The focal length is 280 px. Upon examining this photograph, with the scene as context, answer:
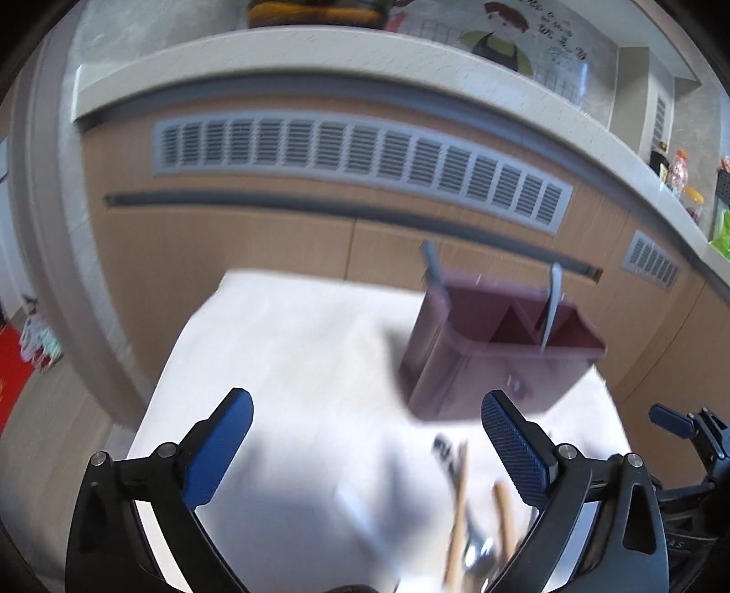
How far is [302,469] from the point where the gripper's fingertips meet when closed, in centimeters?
11.0

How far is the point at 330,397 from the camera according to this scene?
0.782 ft

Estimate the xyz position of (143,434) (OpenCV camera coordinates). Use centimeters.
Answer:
(-19.1, 10.8, 16.6)

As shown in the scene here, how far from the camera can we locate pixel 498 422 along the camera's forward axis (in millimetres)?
92

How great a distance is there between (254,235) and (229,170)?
9.6 cm

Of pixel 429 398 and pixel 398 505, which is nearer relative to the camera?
pixel 398 505

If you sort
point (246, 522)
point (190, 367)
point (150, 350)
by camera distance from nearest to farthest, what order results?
point (246, 522) → point (190, 367) → point (150, 350)

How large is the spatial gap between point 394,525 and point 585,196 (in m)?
0.460

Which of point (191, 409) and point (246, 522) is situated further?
point (191, 409)

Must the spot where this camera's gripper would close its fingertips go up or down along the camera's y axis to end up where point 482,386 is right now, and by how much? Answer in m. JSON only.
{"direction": "down", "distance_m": 0.024}

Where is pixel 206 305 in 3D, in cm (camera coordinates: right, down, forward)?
(-19.3, -0.4, 30.1)

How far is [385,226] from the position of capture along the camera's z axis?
0.348 meters

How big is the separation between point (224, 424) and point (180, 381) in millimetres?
183

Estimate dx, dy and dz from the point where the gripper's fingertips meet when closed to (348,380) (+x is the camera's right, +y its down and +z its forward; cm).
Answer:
(-1.6, 3.3, 12.6)

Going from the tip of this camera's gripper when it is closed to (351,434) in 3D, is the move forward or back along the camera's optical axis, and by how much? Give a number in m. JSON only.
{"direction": "forward", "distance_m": 0.083}

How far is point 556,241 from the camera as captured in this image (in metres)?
0.341

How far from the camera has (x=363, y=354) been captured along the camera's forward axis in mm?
286

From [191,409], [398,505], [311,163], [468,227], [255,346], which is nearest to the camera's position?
[398,505]

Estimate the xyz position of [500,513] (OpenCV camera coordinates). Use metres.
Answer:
(0.109, 0.166, 0.164)

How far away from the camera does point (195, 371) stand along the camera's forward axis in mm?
227

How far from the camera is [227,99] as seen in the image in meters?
0.234

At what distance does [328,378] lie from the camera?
255mm

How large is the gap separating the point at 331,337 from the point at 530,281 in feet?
1.030

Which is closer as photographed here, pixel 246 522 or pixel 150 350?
pixel 246 522

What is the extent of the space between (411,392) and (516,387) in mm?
95

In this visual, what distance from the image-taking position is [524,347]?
0.716 feet

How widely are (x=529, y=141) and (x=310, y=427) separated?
0.397 meters
